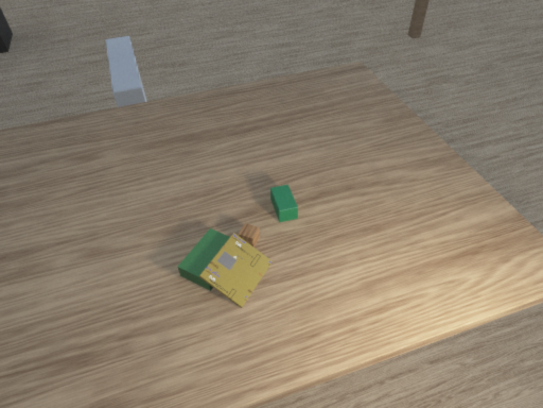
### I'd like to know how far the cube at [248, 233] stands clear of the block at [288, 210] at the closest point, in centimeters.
approximately 5.7 centimeters

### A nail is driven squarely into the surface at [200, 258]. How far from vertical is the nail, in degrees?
approximately 0 deg

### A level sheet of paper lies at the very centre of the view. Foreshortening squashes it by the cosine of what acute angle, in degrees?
approximately 44 deg

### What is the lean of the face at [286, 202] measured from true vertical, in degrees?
approximately 90 deg

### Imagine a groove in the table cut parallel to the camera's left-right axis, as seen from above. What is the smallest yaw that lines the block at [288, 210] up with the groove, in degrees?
approximately 75 deg

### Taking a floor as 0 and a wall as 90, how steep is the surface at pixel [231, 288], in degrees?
approximately 24 deg

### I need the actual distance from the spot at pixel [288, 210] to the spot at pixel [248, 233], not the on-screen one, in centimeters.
approximately 10.3 centimeters

